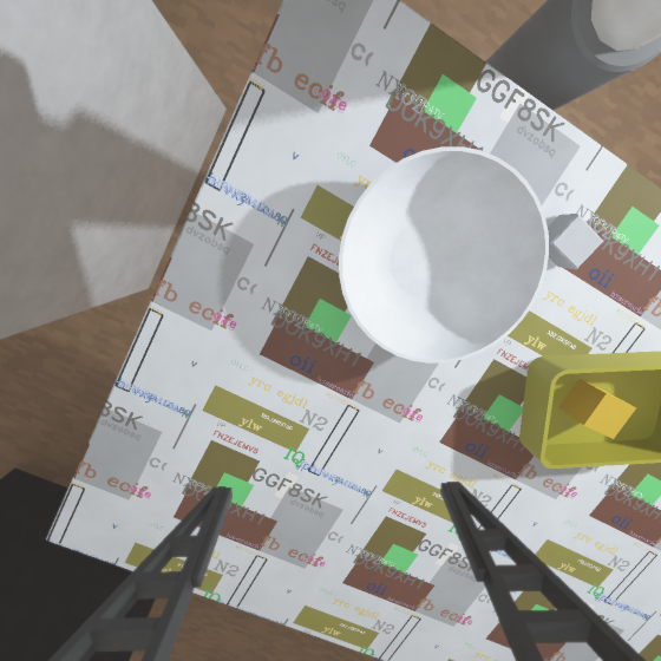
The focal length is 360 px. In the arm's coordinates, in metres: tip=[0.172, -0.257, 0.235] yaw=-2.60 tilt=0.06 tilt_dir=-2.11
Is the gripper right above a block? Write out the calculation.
Block: pixel (571, 241)
Where the gripper would land: (320, 326)
Gap right in the image: about 0.218 m
Gap up in the image: about 0.074 m
Image right, in the arm's axes = (cos(yaw), sin(yaw)) = (cos(-2.60), sin(-2.60)) = (-0.857, -0.516)
Image up, in the arm's axes = (-sin(yaw), cos(yaw)) = (0.516, -0.857)
Move = gap right * image right + gap up * image up = 0.218 * (-0.857, -0.516) + 0.074 * (0.516, -0.857) = (-0.149, -0.176) m
Target = tip + move = (0.172, -0.257) + (-0.149, -0.176) = (0.023, -0.433) m
Distance to move = sqrt((-0.149)^2 + (-0.176)^2) = 0.231 m
Lined up (within 0.02 m)? 0.231 >= 0.02, so no
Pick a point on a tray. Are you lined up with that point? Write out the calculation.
Tray: pixel (578, 438)
Where the gripper would land: (320, 326)
Gap right in the image: about 0.275 m
Gap up in the image: about -0.135 m
Image right, in the arm's axes = (cos(yaw), sin(yaw)) = (cos(-2.60), sin(-2.60)) = (-0.857, -0.516)
Image up, in the arm's axes = (-sin(yaw), cos(yaw)) = (0.516, -0.857)
Move = gap right * image right + gap up * image up = 0.275 * (-0.857, -0.516) + (-0.135) * (0.516, -0.857) = (-0.305, -0.026) m
Target = tip + move = (0.172, -0.257) + (-0.305, -0.026) = (-0.133, -0.283) m
Distance to move = sqrt((-0.305)^2 + (-0.026)^2) = 0.306 m
Lined up (within 0.02 m)? 0.306 >= 0.02, so no
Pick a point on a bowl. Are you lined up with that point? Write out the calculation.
Bowl: pixel (444, 254)
Where the gripper would land: (320, 326)
Gap right in the image: about 0.115 m
Gap up in the image: about 0.066 m
Image right, in the arm's axes = (cos(yaw), sin(yaw)) = (cos(-2.60), sin(-2.60)) = (-0.857, -0.516)
Image up, in the arm's axes = (-sin(yaw), cos(yaw)) = (0.516, -0.857)
Move = gap right * image right + gap up * image up = 0.115 * (-0.857, -0.516) + 0.066 * (0.516, -0.857) = (-0.064, -0.116) m
Target = tip + move = (0.172, -0.257) + (-0.064, -0.116) = (0.108, -0.373) m
Distance to move = sqrt((-0.064)^2 + (-0.116)^2) = 0.132 m
Lined up (within 0.02 m)? 0.132 >= 0.02, so no
